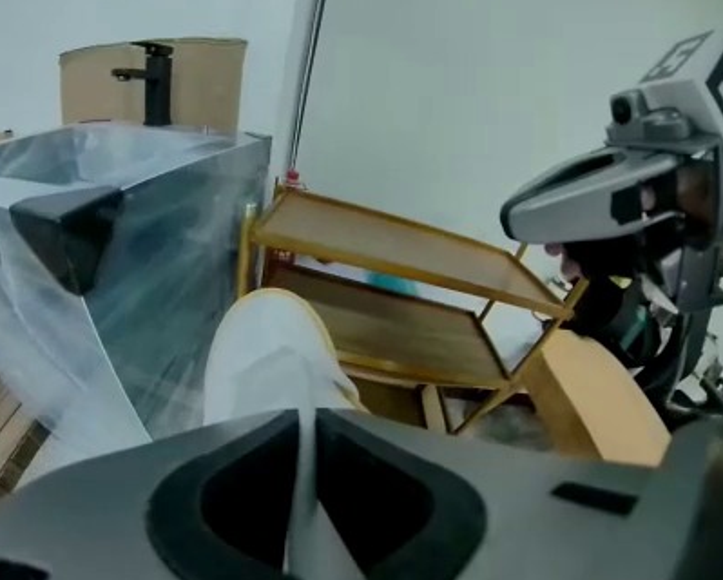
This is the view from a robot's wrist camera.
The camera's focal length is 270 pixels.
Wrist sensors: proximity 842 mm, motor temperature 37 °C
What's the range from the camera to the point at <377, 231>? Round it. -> about 24 in
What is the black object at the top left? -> A faucet
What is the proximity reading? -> 842 mm
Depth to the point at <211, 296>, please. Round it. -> about 16 in
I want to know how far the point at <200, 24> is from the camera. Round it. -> about 15 in
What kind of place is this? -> Indoors, against pale walls
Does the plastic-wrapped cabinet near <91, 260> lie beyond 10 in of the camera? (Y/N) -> N
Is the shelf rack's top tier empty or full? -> The top tier looks empty.
